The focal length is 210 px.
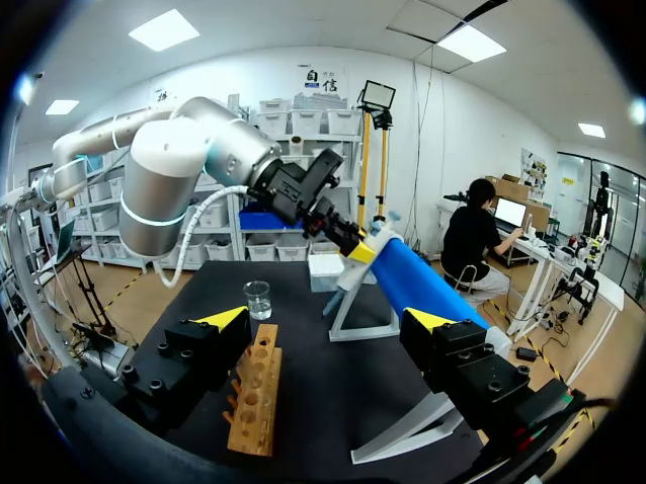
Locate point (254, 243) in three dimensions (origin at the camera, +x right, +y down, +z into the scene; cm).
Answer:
(-70.9, 1.8, 214.2)

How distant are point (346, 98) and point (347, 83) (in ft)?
0.677

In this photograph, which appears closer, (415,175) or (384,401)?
(384,401)

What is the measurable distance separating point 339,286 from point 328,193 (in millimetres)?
2143

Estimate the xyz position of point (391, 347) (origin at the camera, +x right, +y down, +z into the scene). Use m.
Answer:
(0.149, 0.235, 0.413)

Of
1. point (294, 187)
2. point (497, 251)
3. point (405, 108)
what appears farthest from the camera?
point (405, 108)

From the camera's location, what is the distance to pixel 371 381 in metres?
0.336

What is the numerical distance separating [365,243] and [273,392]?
0.909 feet

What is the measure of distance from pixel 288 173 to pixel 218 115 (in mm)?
137

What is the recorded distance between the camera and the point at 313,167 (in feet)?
0.811

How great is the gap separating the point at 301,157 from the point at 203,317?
147.1cm

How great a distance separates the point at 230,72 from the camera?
174.0 centimetres

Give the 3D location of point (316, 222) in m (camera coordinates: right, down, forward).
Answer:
(-0.008, -0.025, 0.274)

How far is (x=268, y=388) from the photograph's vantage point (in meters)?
0.257

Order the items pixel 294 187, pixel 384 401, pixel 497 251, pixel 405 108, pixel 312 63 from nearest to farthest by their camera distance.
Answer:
pixel 294 187
pixel 384 401
pixel 497 251
pixel 312 63
pixel 405 108

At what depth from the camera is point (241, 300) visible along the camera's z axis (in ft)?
1.879

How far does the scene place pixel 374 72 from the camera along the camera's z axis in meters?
1.880

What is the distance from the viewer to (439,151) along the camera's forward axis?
2.282 metres

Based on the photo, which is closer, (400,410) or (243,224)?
(400,410)

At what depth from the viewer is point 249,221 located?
1.843m

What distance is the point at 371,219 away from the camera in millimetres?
2471

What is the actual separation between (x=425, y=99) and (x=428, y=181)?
1.094 meters

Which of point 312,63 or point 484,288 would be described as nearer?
point 484,288
